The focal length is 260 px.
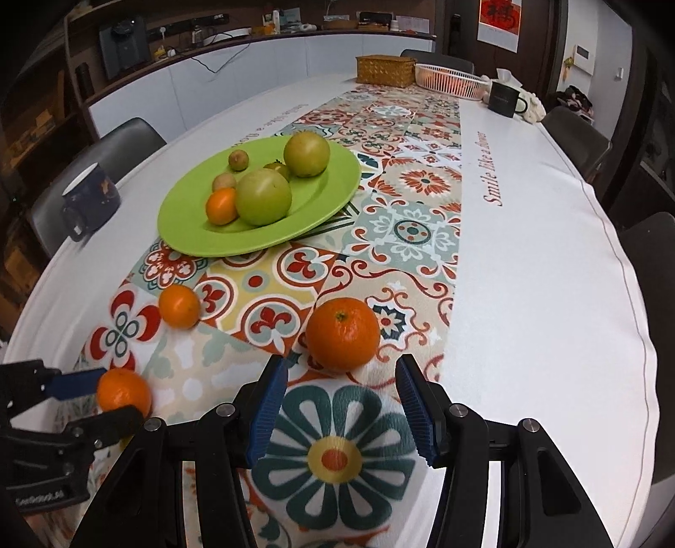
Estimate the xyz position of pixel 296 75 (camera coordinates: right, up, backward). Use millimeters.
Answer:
(-284, 1381, -1410)

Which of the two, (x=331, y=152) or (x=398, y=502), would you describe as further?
(x=331, y=152)

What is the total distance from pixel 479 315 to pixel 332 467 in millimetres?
137

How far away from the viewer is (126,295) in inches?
7.32

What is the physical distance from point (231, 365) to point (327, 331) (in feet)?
0.23

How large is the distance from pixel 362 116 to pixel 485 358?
43.8 cm

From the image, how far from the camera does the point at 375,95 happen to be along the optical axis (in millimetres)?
532

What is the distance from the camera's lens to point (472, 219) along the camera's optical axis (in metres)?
0.23

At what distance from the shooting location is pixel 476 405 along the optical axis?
0.409 feet

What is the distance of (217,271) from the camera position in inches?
7.70

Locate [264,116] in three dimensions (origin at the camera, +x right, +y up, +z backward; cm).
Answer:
(-15.1, 32.9, -45.6)

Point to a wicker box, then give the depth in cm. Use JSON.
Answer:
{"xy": [385, 70], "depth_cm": 59.3}

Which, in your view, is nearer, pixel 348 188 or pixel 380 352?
pixel 380 352

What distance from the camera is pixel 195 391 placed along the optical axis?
0.14 metres

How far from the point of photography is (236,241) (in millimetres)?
191

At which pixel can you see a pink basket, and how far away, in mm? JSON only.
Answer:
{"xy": [449, 79], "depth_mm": 559}

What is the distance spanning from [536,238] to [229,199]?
300 mm

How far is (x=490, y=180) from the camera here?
0.905ft

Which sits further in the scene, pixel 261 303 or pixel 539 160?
pixel 539 160

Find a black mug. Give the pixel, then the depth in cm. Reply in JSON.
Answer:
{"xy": [504, 98], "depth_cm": 48.5}
